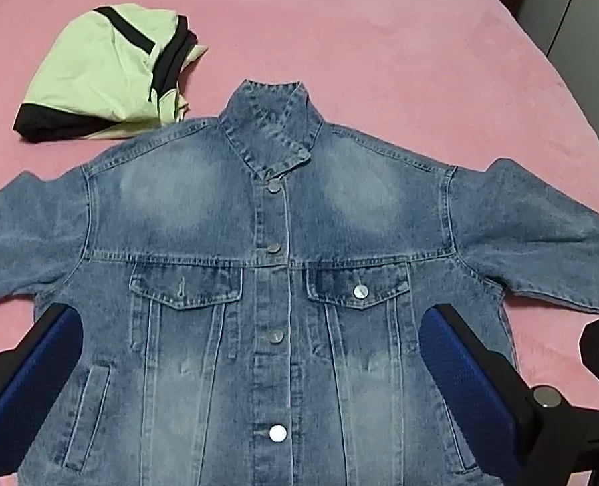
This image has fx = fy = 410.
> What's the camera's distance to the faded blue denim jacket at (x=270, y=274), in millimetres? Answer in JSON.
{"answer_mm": 468}
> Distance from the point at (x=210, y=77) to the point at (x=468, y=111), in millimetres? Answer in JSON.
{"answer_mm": 450}
